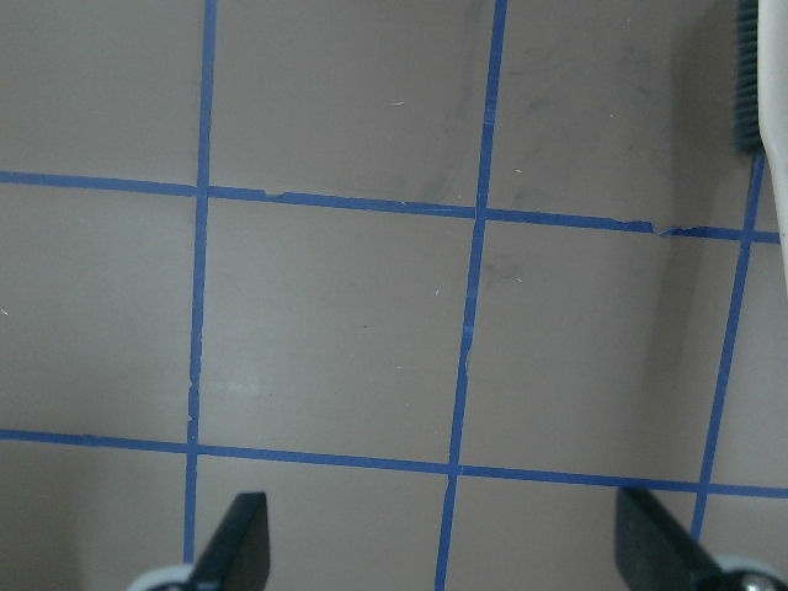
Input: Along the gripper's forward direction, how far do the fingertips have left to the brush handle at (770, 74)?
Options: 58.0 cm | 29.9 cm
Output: 29.9 cm
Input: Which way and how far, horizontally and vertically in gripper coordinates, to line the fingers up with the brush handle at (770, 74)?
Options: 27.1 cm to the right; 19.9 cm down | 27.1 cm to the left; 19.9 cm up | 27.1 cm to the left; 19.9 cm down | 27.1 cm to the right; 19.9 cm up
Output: 27.1 cm to the right; 19.9 cm up
